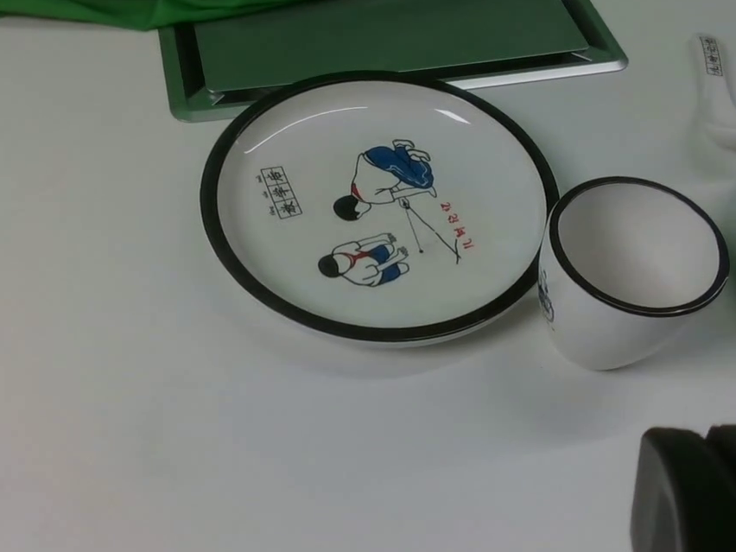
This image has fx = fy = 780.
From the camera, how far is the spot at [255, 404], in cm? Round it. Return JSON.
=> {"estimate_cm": 36}
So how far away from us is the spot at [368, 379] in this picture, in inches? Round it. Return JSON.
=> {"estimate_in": 15}
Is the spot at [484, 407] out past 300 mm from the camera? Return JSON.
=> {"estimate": true}
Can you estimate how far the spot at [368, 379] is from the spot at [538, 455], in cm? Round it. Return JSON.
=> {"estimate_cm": 9}
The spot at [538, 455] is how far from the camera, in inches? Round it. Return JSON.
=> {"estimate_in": 14}
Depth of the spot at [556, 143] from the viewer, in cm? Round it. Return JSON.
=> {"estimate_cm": 47}
